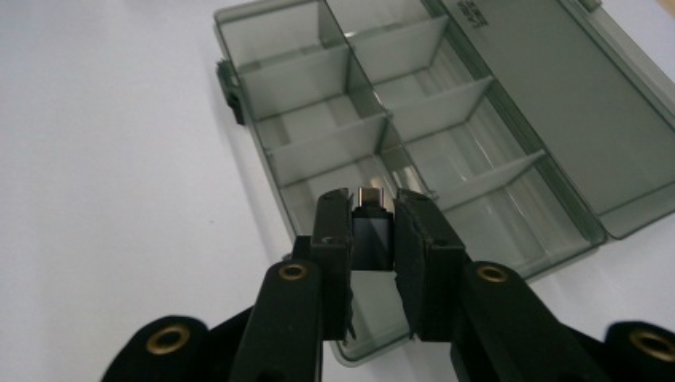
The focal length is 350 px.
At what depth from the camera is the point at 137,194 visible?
0.198 m

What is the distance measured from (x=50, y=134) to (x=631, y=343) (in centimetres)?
27.8

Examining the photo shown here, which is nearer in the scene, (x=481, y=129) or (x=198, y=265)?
(x=198, y=265)

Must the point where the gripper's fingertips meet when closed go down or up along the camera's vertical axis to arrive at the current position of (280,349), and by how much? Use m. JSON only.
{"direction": "down", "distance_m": 0.016}

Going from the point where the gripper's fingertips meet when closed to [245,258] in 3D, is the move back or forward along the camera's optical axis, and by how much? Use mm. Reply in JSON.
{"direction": "forward", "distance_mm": 74}

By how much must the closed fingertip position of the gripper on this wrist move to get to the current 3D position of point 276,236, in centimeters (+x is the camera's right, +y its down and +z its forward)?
(-4.2, 1.9, 7.9)

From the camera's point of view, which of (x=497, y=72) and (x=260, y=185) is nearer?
(x=260, y=185)

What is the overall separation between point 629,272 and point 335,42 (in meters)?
0.214

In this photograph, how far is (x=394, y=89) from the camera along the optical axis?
0.231 meters

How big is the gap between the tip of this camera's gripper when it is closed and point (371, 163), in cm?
9.9

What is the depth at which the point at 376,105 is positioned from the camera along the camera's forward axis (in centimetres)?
18.2

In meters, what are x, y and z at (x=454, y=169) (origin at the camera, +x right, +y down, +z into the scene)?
(0.071, -0.013, 0.209)

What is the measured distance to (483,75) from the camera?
0.629 ft

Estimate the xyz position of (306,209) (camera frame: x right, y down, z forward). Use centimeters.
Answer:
(-1.7, 1.1, 19.7)

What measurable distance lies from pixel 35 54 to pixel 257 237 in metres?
0.204

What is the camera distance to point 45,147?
20.8 cm

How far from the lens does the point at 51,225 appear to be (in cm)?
19.0

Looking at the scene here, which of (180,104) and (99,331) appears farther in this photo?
(180,104)

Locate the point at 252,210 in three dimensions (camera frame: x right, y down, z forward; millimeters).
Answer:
(-48, 11, 197)

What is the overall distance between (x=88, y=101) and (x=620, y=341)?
276mm

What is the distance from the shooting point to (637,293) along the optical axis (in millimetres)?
186

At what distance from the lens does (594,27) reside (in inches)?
10.04

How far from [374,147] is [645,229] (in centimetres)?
16.6

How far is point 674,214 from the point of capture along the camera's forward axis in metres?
0.205

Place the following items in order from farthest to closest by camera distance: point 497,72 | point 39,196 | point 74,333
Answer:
point 497,72
point 39,196
point 74,333

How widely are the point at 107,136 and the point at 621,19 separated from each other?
1.241ft

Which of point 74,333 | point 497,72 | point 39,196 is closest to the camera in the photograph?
point 74,333
